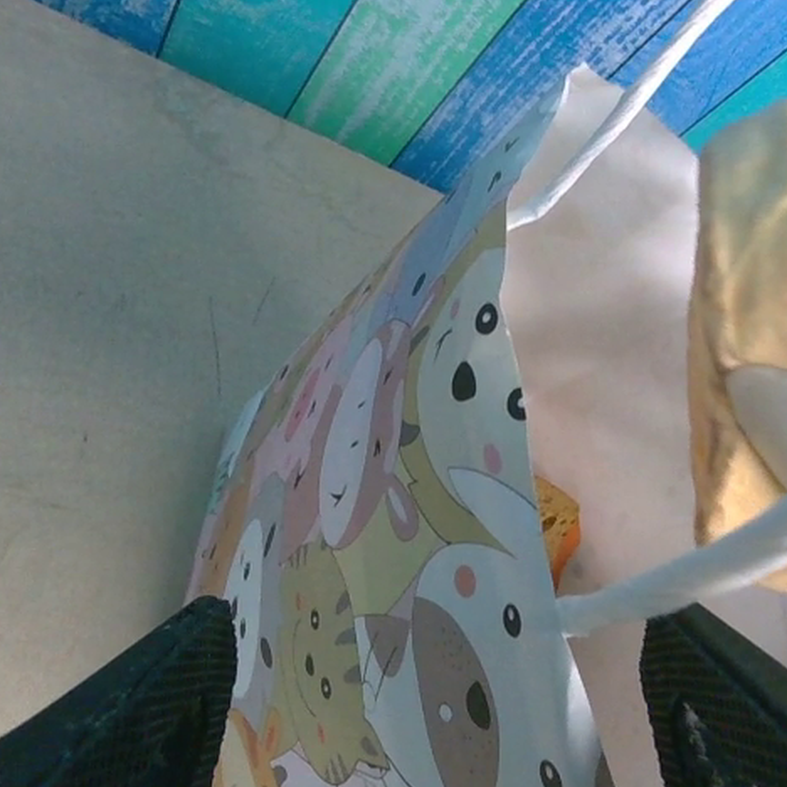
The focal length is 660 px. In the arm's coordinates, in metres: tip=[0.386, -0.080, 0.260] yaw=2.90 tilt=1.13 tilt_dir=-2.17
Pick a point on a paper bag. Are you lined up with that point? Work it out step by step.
Paper bag: pixel (370, 545)
Spot straight below the gripper: (83, 731)
Offset right in the image: about 0.006 m
Offset up in the image: about 0.022 m
Image right, in the arm's axes = (cos(yaw), sin(yaw)) = (cos(2.90), sin(2.90)) = (-0.971, 0.239)
Image up, in the arm's axes = (-sin(yaw), cos(yaw)) = (-0.239, -0.971)
Move = offset right * image right + offset up * image up = 0.006 * (-0.971, 0.239) + 0.022 * (-0.239, -0.971) = (-0.011, -0.020) m
New position = tip + move = (0.386, -0.080) + (-0.011, -0.020) = (0.375, -0.100) m
Distance to move = sqrt((-0.011)^2 + (-0.020)^2) = 0.023 m
Lined up (within 0.02 m)? 0.023 >= 0.02, so no
